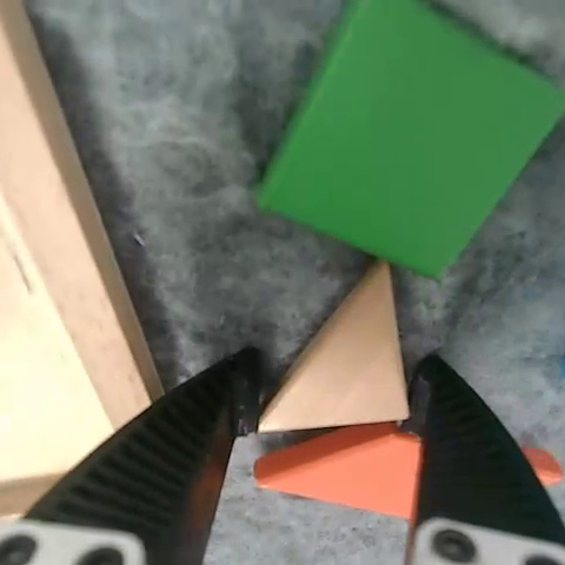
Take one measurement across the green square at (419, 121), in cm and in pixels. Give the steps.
Real size ~ 3.4 cm
Edge pixels: (345, 240), (473, 35)
Size in pixels = sqrt((473 - 345)**2 + (240 - 35)**2) = 242 px
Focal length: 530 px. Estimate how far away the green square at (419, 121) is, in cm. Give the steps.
Depth = focal length * real size / size in pixels = 530 * 3.4 / 242 = 7.4 cm
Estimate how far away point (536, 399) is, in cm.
12.6
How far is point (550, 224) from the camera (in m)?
0.099
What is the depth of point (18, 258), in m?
0.095
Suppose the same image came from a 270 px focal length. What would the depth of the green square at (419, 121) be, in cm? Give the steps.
Depth = focal length * real size / size in pixels = 270 * 3.4 / 242 = 3.8 cm
